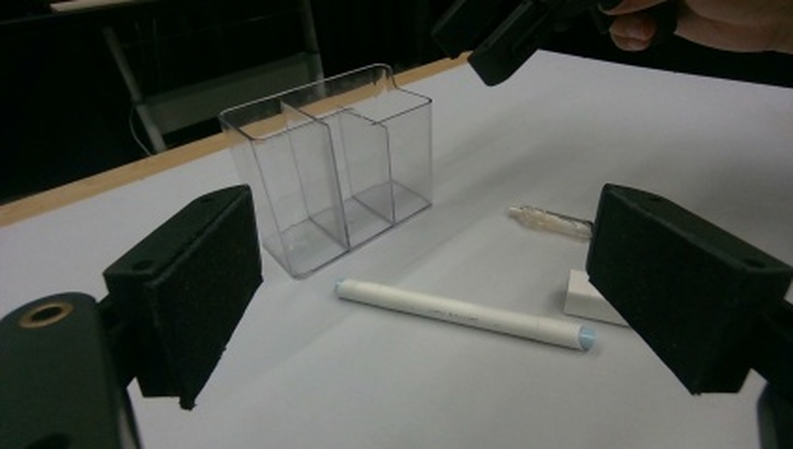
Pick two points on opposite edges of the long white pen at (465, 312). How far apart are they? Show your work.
Actual span ≈ 14.5 cm
Edges: (338, 285), (594, 340)
Span in pixels = √((594 - 338)² + (340 - 285)²) = 262 px
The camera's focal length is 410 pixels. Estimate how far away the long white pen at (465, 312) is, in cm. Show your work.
Depth = focal length · actual span / span in pixels = 410 · 14.5 / 262 = 22.7 cm
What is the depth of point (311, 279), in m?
0.271
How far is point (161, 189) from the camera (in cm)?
38.3
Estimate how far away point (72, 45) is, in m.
1.339
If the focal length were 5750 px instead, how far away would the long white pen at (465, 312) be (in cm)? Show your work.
Depth = focal length · actual span / span in pixels = 5750 · 14.5 / 262 = 318.2 cm
